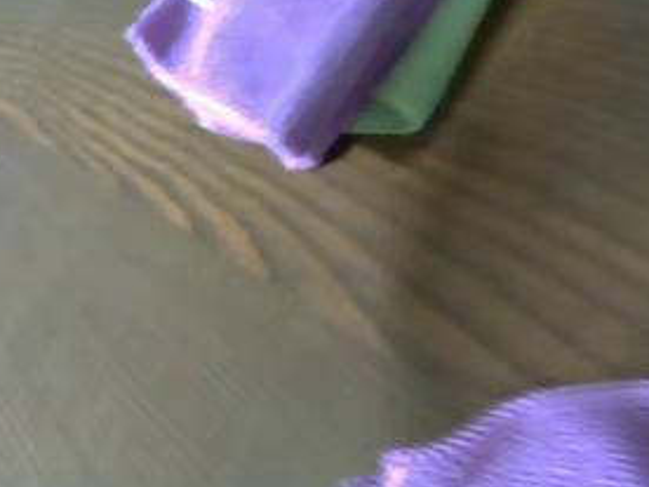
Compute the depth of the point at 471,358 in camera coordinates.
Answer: 8.9 inches.
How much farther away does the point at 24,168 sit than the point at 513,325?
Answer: 10.1 inches.
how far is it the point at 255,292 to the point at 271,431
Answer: 2.3 inches.
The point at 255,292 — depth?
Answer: 11.9 inches.
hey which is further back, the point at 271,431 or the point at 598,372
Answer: The point at 271,431.
